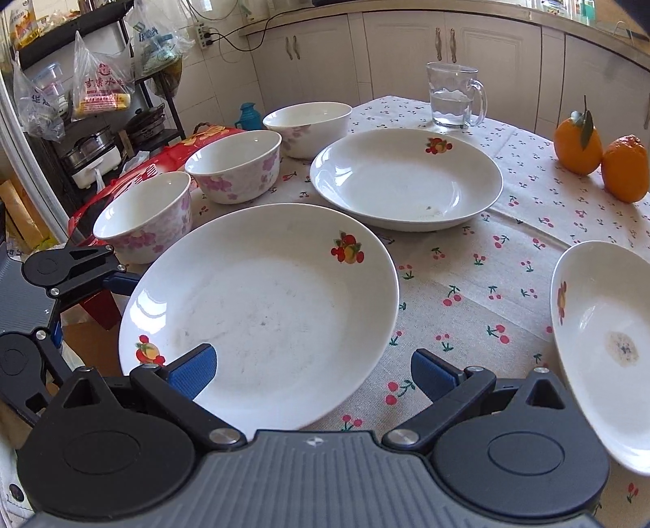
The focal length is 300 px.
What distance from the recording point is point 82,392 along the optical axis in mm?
66

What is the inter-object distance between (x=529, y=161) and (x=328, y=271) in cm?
32.4

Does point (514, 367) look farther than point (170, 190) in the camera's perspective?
No

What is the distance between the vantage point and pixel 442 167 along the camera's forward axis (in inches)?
11.49

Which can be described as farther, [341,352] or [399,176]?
[399,176]

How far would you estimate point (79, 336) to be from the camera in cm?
44.0

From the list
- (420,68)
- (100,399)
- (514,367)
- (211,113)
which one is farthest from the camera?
(211,113)

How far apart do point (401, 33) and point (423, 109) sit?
2.689ft

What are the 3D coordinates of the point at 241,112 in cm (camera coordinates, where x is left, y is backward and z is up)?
(45.1, -162.6, 102.8)

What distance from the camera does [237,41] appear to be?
4.381ft

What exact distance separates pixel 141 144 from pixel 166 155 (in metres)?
0.850

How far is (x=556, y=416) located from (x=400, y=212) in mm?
229

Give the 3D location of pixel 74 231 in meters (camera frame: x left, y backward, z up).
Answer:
(0.448, -0.428, 0.089)

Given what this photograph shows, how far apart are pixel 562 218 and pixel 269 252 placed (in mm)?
288

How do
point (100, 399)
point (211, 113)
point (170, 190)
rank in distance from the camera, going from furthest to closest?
point (211, 113), point (170, 190), point (100, 399)

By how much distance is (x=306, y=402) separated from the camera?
14.3cm

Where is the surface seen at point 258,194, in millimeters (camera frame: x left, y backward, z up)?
(58, -298, 86)

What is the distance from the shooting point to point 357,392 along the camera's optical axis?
157mm

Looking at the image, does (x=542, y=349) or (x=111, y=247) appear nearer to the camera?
(x=542, y=349)

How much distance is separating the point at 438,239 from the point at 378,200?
0.075 meters

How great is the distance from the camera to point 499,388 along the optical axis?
0.075 m

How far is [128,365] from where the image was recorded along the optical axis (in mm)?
151

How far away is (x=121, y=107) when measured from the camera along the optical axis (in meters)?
0.857
